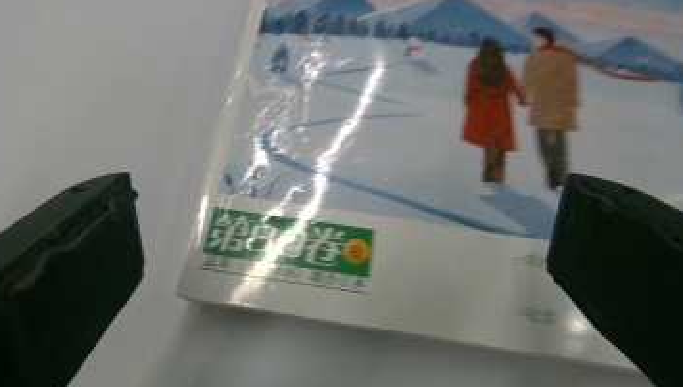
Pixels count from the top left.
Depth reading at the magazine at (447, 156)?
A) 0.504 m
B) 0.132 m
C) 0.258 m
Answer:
B
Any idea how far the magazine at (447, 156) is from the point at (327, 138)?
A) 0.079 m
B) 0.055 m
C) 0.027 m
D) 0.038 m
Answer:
D
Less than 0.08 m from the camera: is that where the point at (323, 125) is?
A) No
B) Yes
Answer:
A
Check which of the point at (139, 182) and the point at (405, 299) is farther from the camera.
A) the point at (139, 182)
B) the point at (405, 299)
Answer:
A
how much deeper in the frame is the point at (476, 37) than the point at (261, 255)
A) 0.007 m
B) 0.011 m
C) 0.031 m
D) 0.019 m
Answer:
C
